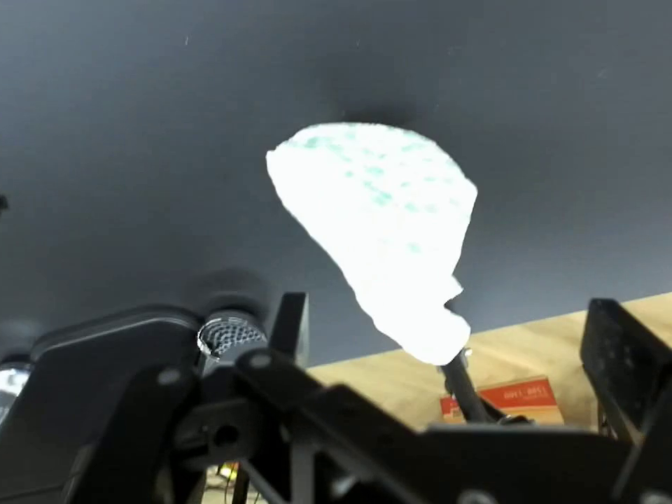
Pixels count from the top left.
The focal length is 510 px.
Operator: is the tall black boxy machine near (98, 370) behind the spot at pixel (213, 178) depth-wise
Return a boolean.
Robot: true
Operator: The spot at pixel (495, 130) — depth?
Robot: 53.2 cm
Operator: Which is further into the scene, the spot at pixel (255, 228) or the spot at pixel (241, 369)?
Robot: the spot at pixel (255, 228)
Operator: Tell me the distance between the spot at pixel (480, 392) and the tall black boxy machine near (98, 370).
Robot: 168.0 cm
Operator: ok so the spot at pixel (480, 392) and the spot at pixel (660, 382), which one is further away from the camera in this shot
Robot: the spot at pixel (480, 392)
